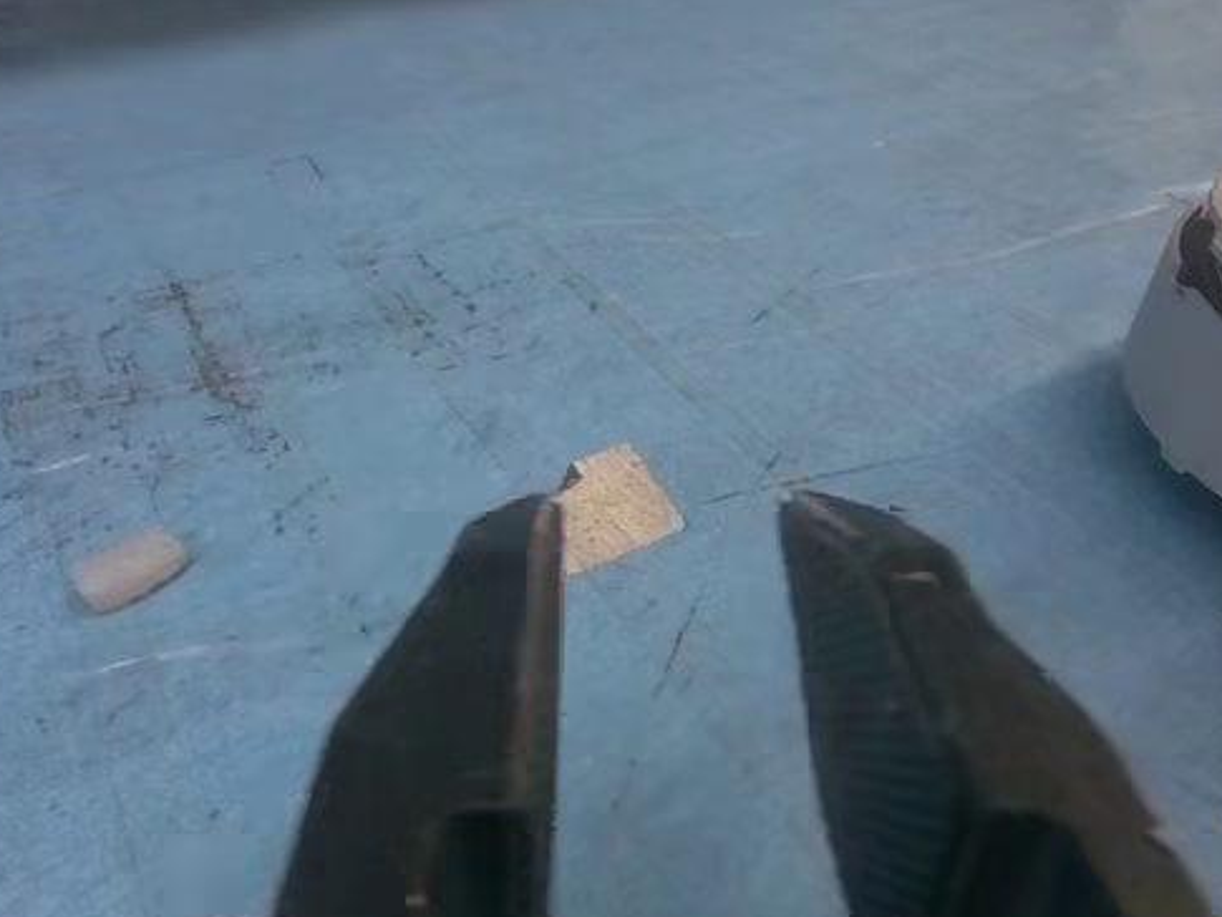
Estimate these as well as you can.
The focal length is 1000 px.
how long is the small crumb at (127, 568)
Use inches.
0.7 inches
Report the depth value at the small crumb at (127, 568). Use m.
0.163 meters
